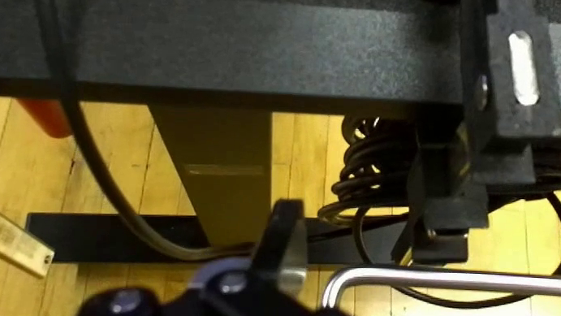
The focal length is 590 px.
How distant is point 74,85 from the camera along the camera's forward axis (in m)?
0.18

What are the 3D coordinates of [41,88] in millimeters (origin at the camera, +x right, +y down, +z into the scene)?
(-71, -21, 187)

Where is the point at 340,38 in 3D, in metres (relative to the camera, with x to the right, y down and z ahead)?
(0.019, -0.038, 0.187)

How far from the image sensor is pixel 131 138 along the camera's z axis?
100.9cm

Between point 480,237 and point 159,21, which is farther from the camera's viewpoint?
point 480,237

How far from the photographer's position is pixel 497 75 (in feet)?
0.44

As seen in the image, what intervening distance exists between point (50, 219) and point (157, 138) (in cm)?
20.6

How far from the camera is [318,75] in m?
0.18

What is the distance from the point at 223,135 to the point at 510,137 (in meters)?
0.31

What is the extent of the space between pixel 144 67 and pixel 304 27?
50 mm

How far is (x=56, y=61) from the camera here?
0.18 m

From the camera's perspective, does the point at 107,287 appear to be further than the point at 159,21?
Yes

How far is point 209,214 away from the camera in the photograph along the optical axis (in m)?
0.64

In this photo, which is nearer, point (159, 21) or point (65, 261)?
point (159, 21)

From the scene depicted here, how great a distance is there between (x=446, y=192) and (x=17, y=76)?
0.461ft

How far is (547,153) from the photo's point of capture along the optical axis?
0.843 ft

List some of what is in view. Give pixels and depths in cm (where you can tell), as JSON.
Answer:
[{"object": "silver handle", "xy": [465, 279]}, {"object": "orange-padded clamp", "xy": [506, 52], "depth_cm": 13.6}]

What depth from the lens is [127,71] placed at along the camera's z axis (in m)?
0.18
